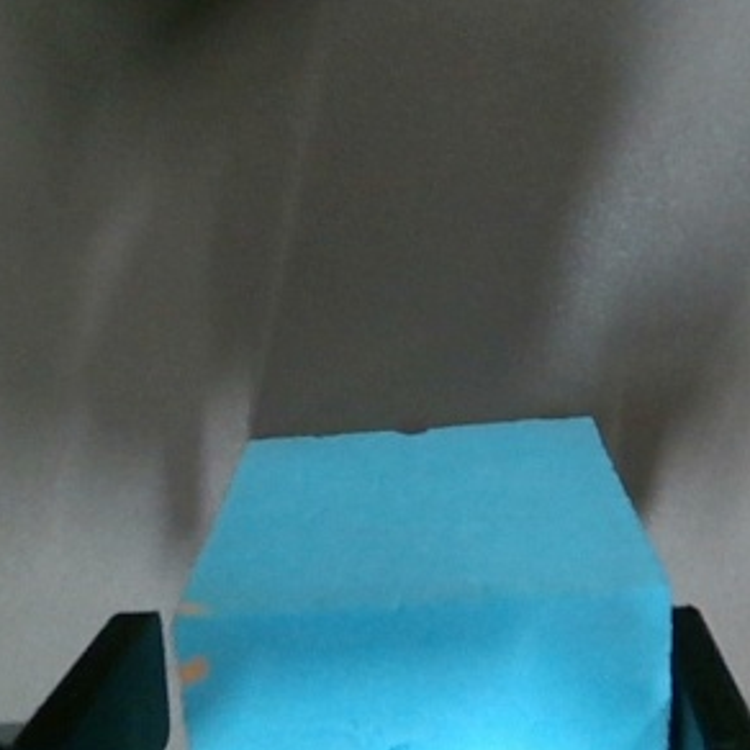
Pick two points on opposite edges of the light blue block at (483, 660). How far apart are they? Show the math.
Physical size ≈ 5.8 cm
Endpoints: (181, 660), (669, 660)
Apparent size = 669 - 181 = 488 px
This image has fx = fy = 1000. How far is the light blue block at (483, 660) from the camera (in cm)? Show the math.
Depth = focal length × physical size / apparent size = 1000 × 5.8 / 488 = 11.9 cm
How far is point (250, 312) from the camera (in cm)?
16.6
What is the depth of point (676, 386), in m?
0.173
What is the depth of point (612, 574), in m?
0.123
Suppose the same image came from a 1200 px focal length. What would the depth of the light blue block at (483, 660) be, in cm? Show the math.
Depth = focal length × physical size / apparent size = 1200 × 5.8 / 488 = 14.3 cm
